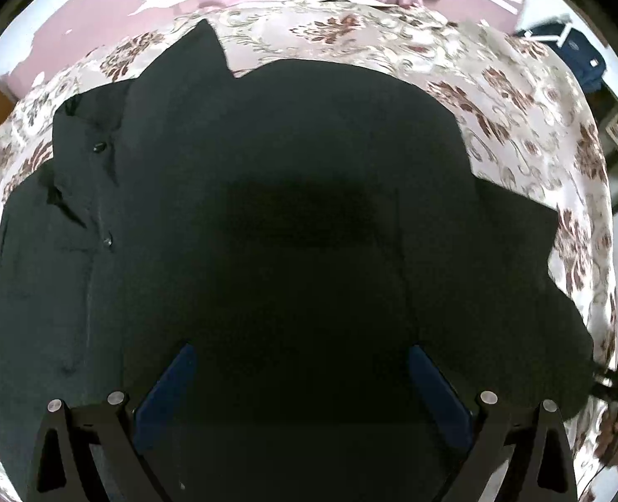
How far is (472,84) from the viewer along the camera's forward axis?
347mm

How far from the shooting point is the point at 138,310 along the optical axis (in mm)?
151

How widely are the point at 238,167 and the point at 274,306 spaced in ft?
0.31

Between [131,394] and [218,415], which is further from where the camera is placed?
[218,415]

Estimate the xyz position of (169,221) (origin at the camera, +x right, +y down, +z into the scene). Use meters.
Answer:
(-0.100, -0.023, 0.164)

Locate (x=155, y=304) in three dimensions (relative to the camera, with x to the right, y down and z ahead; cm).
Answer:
(-10.6, 3.6, 15.0)

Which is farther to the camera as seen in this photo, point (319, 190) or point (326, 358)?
point (319, 190)

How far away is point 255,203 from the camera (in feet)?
0.52

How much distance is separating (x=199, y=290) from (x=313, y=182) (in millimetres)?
99

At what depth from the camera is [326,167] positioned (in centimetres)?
16.0

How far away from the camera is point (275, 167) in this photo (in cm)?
16.0

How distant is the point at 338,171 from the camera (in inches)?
6.31

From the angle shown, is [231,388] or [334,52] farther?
[334,52]

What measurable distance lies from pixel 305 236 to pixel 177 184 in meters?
0.10

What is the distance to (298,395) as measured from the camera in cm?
12.2

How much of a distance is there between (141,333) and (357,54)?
38.7 centimetres

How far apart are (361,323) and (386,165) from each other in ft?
0.35

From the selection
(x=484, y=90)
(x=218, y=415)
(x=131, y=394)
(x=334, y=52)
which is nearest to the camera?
(x=131, y=394)

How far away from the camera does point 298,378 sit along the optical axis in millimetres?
126

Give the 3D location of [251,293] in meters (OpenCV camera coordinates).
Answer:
(-0.033, 0.024, 0.144)

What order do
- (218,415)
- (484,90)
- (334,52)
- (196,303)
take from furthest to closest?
(484,90) → (334,52) → (196,303) → (218,415)

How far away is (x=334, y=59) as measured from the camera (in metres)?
0.27

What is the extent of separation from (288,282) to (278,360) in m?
0.04
